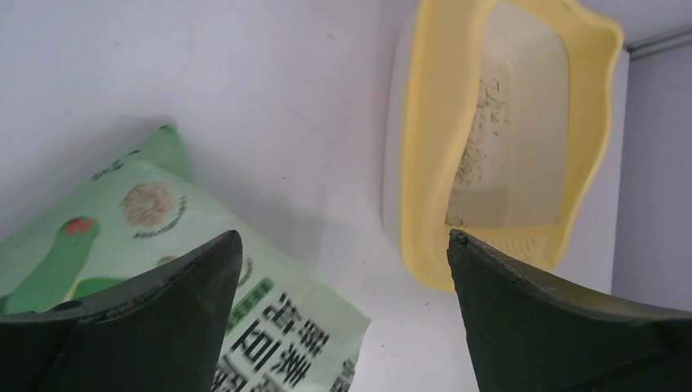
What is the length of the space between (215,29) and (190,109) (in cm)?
8.9

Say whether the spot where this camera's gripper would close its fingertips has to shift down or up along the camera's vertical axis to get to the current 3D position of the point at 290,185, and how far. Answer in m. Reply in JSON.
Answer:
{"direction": "up", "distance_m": 0.031}

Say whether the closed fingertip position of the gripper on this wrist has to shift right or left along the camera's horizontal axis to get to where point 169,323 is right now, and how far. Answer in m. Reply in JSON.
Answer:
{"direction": "left", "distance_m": 0.044}

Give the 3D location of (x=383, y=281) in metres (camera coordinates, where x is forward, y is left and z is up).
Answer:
(0.455, -0.046, -0.109)

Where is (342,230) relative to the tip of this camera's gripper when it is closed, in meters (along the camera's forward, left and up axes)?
(0.279, 0.005, -0.023)

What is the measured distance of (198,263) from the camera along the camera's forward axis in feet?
0.350

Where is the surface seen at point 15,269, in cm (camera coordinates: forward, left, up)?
(24.5, 23.4, -5.1)

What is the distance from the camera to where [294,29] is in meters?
0.398

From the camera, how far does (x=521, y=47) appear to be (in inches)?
19.52

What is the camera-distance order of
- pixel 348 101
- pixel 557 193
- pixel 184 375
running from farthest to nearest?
pixel 557 193
pixel 348 101
pixel 184 375

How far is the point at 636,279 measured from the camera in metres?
0.703

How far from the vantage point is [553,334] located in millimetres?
73

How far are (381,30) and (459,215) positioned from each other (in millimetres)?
274

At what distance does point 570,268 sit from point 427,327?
33.3 cm

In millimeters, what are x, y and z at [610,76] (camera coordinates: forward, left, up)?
(433, -328, 151)

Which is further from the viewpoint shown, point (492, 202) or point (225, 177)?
point (492, 202)

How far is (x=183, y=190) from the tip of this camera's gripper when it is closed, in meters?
0.190

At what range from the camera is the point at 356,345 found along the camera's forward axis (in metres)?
0.283

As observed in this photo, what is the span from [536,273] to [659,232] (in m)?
0.811

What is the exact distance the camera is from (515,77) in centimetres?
53.8

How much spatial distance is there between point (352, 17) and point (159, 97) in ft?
0.803

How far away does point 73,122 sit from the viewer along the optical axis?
0.308 metres

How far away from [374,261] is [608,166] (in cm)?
55.5

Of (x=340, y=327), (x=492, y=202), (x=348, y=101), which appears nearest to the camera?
(x=340, y=327)

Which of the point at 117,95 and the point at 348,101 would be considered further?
the point at 348,101

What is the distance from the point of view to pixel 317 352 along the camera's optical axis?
0.261 metres

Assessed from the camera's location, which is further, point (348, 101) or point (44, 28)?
point (348, 101)
